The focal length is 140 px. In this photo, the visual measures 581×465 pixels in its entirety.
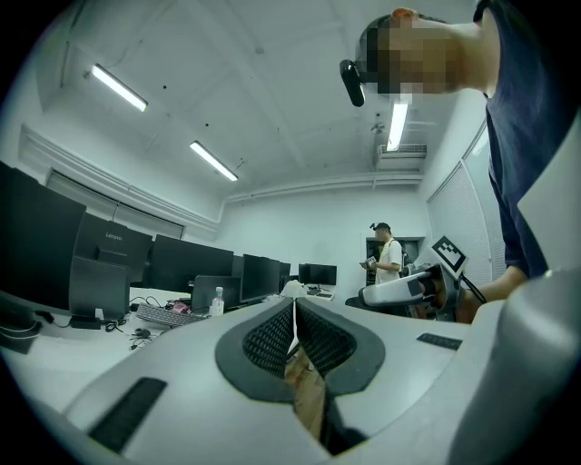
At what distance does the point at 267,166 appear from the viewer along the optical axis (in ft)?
10.00

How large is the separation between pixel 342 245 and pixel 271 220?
1672 mm

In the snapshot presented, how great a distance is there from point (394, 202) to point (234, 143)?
3425mm

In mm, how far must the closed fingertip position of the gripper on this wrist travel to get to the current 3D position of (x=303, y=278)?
1946

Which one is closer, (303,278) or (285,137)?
(303,278)

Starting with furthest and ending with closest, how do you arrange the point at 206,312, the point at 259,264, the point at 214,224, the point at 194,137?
the point at 214,224
the point at 194,137
the point at 259,264
the point at 206,312

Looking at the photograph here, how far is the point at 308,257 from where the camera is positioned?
2.66 m

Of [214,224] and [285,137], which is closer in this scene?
[285,137]

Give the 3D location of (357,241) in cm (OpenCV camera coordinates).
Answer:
(124.5, 17.3, 241.1)

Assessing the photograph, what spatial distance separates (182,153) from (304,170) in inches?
114.98

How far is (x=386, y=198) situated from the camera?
2.39m

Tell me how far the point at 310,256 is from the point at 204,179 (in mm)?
3295

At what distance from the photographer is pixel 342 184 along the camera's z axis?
2.54m

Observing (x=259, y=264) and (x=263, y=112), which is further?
(x=263, y=112)

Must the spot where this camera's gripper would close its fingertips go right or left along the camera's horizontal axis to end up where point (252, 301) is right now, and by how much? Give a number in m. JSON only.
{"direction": "left", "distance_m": 0.303}

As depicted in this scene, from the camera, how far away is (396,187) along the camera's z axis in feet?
7.73

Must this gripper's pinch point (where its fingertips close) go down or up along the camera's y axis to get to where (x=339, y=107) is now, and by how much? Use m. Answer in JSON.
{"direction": "up", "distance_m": 2.041}

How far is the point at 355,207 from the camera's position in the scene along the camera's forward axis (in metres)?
2.59

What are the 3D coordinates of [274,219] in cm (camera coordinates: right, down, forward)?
(-36.3, -29.2, 317.4)

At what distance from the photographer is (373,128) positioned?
1.34 m

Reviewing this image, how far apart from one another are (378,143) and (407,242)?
6.704ft

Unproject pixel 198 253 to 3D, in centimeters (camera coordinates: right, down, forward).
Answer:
(-67.8, 16.3, 90.2)

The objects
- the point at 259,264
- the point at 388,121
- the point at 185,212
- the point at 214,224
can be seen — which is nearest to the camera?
the point at 259,264

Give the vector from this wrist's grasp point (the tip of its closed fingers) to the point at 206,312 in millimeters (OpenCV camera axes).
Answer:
(-535, 458, 606)

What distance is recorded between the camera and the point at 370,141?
2.13 meters

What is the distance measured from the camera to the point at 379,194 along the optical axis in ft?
8.07

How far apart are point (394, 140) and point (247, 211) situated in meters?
3.42
